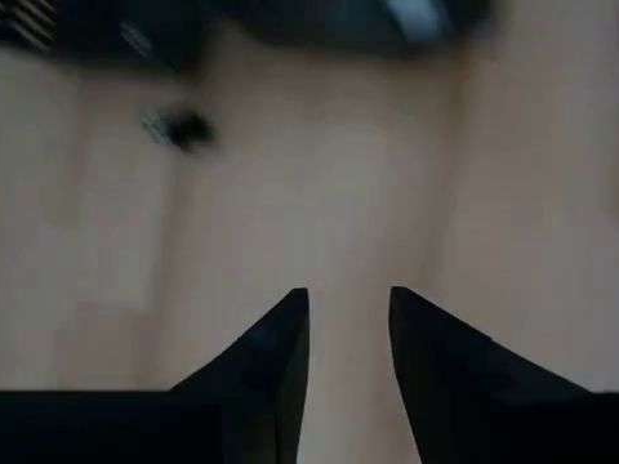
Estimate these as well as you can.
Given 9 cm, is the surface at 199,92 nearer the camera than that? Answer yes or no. No.
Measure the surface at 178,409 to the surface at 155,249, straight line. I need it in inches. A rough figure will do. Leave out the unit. 8
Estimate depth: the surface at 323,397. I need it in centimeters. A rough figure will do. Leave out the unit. 20
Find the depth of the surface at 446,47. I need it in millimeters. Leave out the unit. 203
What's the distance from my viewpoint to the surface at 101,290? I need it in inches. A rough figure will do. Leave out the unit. 9
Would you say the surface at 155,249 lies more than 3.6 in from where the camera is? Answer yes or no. Yes.
